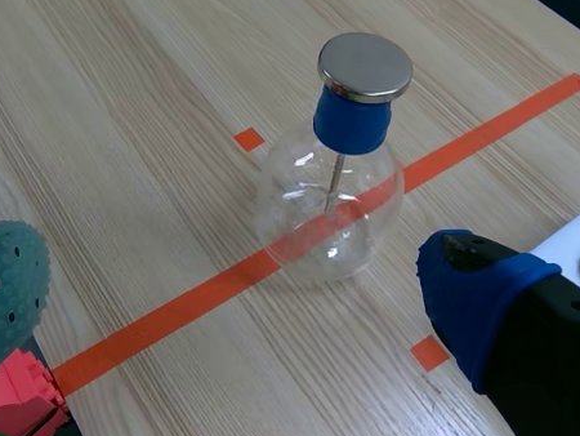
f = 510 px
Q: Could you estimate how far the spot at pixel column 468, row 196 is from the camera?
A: Close to 0.406 m.
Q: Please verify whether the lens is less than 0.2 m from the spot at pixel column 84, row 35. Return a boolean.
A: false
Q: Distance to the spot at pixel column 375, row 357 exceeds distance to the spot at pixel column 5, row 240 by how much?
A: The spot at pixel column 375, row 357 sits 0.227 m further back.
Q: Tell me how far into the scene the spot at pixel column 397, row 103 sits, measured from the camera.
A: That's 0.455 m.
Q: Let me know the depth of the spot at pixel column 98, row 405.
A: The camera is 0.294 m from the spot at pixel column 98, row 405.
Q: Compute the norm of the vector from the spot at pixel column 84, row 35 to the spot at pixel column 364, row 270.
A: I'd say 0.336 m.
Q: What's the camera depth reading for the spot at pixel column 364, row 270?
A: Looks like 0.360 m.
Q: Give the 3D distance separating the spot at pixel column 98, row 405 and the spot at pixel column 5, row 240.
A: About 0.229 m, straight-line.
